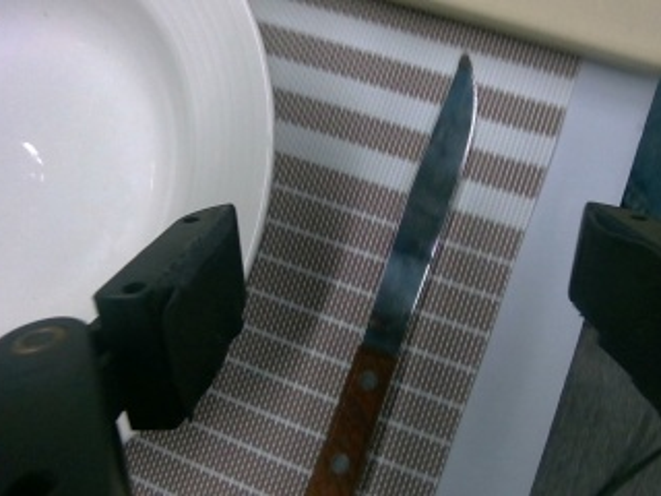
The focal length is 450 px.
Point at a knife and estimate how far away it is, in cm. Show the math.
Position in the image: (414, 238)
Edge pixels: (383, 273), (422, 287)
Span in pixels = √((422 - 383)² + (287 - 273)²) = 41 px
True span ≈ 1.4 cm
Distance = focal length × true span / span in pixels = 450 × 1.4 / 41 = 15.4 cm
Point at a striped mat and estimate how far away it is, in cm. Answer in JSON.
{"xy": [515, 133], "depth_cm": 15.8}
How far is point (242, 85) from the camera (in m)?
0.137
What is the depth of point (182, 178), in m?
0.150
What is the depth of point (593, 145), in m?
0.155
